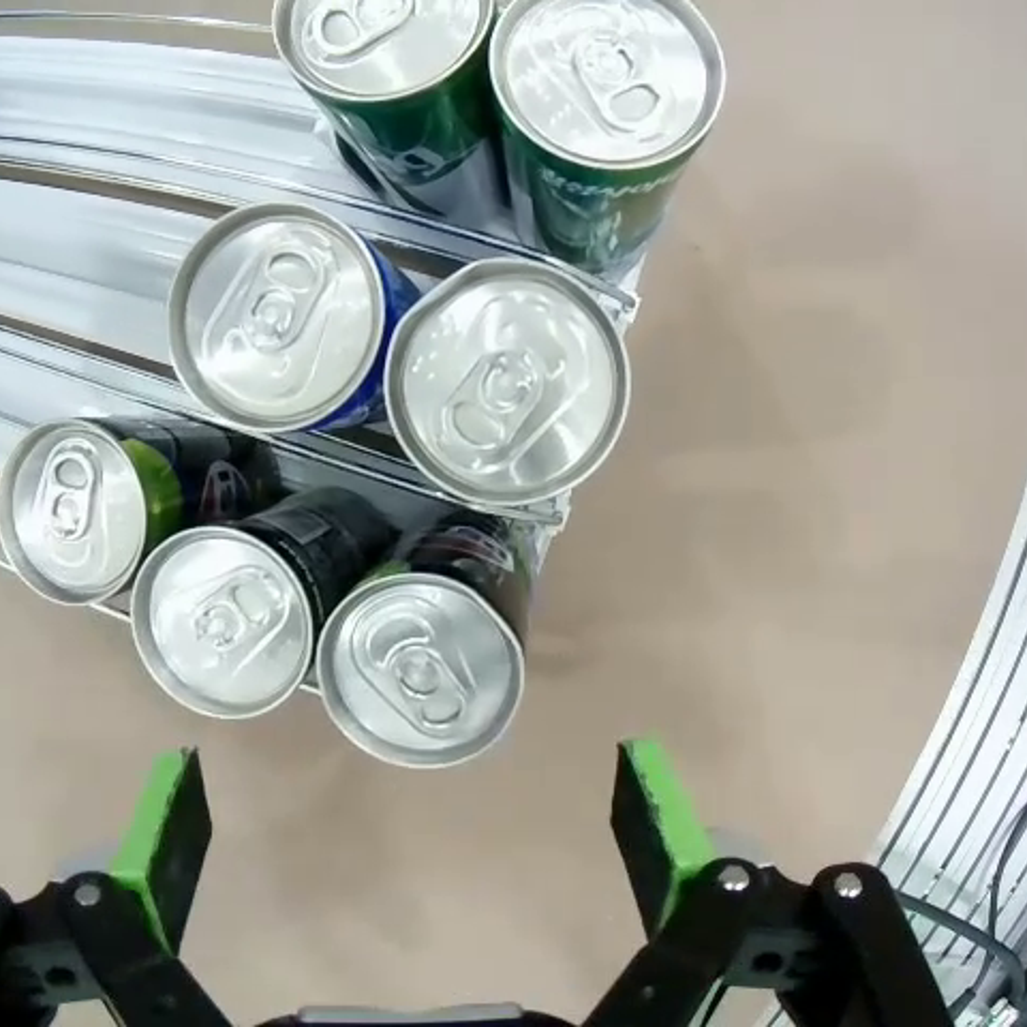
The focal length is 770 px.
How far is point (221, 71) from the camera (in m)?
0.292
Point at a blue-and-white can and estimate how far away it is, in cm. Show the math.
Location: (287, 304)
Opposite edges: (256, 432), (318, 211)
Size in pixels = √((318 - 256)² + (432 - 211)²) = 230 px
Physical size ≈ 5.1 cm
Depth = focal length × physical size / size in pixels = 770 × 5.1 / 230 = 17.1 cm
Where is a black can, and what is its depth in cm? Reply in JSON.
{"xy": [330, 533], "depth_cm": 22.6}
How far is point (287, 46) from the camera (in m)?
0.155
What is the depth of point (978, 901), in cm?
41.7
